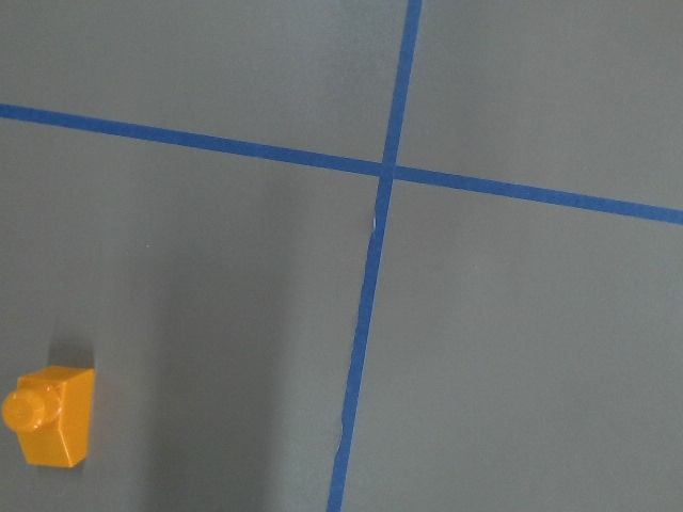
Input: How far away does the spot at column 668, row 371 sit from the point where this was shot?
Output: 0.355 meters
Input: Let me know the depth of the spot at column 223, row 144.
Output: 0.355 meters
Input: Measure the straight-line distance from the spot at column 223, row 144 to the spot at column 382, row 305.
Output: 0.163 meters
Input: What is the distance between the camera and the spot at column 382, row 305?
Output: 0.354 meters
